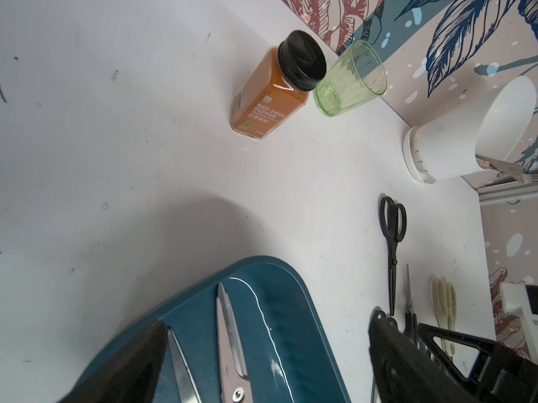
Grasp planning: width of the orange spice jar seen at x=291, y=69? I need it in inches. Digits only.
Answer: 2.1
